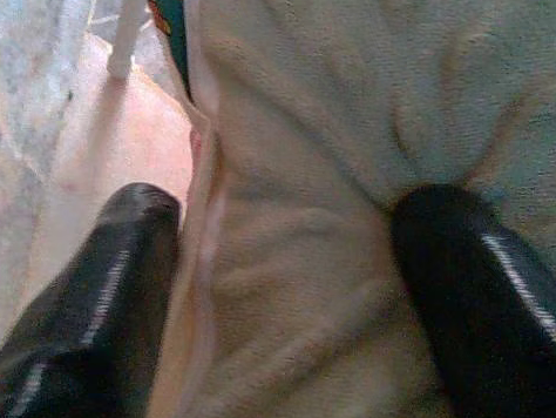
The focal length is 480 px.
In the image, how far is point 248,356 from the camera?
8.8 cm

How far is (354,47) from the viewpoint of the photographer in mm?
96

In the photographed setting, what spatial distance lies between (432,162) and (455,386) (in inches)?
1.61

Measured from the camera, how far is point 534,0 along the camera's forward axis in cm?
8.6

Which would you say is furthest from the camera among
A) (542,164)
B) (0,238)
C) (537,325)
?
(0,238)

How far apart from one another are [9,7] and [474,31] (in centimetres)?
50.6

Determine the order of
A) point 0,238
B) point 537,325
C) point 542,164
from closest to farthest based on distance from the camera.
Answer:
point 537,325 → point 542,164 → point 0,238

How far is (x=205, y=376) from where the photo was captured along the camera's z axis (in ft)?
0.30

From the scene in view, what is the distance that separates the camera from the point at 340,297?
9.0 cm

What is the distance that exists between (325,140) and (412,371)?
0.05m

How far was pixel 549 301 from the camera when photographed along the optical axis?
0.07 metres

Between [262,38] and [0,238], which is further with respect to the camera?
[0,238]

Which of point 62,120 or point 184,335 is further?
point 62,120

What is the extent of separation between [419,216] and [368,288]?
17 mm

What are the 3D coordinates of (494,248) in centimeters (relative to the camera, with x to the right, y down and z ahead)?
(3.5, 0.6, 7.9)

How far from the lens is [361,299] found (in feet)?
0.29

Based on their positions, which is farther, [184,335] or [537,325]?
[184,335]

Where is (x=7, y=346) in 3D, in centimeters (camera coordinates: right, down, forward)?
(-3.4, 1.8, 6.0)

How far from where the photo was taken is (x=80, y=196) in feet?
1.39

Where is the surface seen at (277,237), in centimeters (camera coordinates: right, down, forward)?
(0.0, 0.6, 9.6)

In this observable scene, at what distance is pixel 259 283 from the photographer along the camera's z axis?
0.09m

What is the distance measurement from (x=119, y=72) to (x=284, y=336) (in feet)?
1.43
